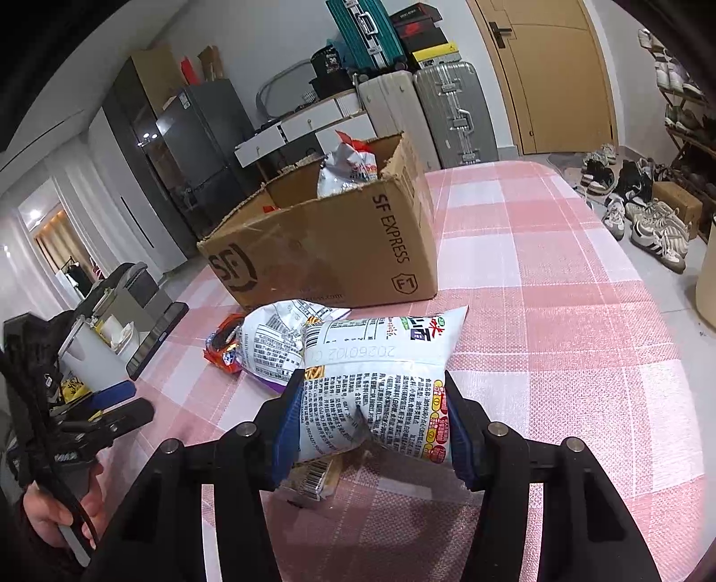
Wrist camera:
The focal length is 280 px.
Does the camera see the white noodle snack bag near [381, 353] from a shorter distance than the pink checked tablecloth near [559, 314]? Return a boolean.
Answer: True
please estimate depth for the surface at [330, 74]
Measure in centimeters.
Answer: Approximately 114.9 centimeters
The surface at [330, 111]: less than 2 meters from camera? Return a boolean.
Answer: True
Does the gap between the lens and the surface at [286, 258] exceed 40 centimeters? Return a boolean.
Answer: False
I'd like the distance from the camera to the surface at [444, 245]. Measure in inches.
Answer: Approximately 10.0 inches
